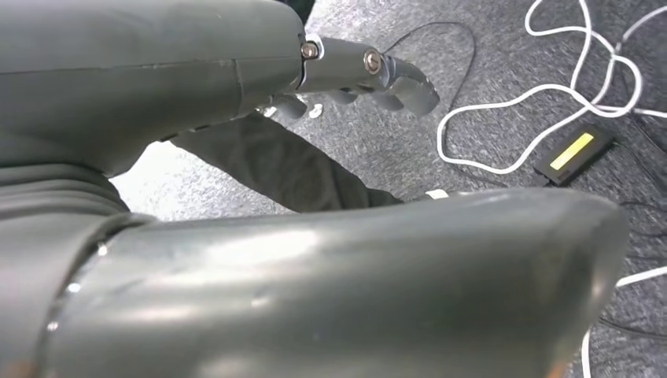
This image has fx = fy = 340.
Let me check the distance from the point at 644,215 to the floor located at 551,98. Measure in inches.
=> Best guess: 8 inches.
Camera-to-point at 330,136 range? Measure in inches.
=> It's roughly 30 inches from the lens.
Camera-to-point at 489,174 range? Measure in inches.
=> Roughly 21 inches from the viewpoint.
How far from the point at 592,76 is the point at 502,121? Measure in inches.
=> I get 5 inches.
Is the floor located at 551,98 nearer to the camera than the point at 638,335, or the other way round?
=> It's the point at 638,335.
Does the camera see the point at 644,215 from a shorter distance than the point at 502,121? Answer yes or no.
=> yes
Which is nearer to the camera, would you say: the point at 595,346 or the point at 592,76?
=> Pretty sure it's the point at 595,346.
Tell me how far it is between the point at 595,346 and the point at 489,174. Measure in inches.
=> It's about 10 inches.
